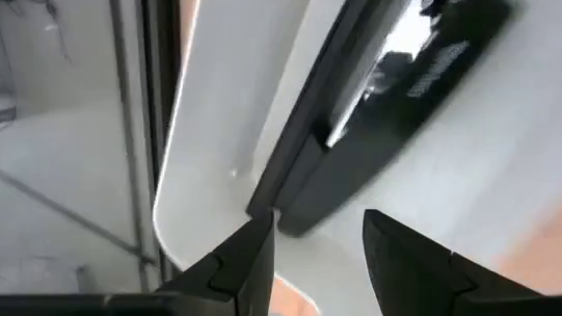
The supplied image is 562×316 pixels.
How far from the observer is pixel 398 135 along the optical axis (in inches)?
6.44

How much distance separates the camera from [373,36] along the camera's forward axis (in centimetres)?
13.8

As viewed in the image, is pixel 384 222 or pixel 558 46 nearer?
pixel 384 222

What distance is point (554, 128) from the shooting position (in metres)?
0.15

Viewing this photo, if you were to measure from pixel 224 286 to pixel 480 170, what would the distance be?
0.505 ft

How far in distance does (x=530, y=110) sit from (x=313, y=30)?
0.11 meters

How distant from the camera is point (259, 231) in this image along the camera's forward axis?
0.291 feet

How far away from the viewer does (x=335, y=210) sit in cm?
19.9

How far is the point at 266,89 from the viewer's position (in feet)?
0.69

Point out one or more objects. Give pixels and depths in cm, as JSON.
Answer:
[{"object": "black stapler", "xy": [386, 97], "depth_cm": 15.3}]

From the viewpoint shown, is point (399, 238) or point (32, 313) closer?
point (32, 313)

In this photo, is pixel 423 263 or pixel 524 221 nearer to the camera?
pixel 423 263

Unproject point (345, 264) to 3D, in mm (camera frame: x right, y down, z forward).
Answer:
(44, 72, 227)

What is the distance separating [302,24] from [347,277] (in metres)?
0.16

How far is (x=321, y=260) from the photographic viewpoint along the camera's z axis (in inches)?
8.70

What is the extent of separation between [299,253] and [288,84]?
10.6 cm

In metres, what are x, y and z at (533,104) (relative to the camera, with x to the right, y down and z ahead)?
(0.113, -0.024, 0.148)

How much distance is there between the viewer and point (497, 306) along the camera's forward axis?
0.154 ft
